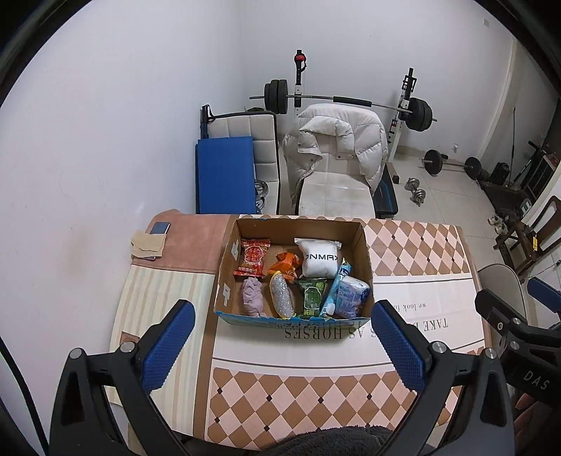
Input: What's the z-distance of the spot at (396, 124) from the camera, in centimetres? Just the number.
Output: 164.0
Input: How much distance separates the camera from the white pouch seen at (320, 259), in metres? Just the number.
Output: 0.519
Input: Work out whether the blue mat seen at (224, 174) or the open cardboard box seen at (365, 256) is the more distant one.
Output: blue mat
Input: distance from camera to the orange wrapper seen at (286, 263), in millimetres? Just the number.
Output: 522
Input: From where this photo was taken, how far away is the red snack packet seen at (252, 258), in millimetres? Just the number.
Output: 551
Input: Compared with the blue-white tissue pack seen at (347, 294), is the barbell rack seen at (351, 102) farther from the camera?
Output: yep
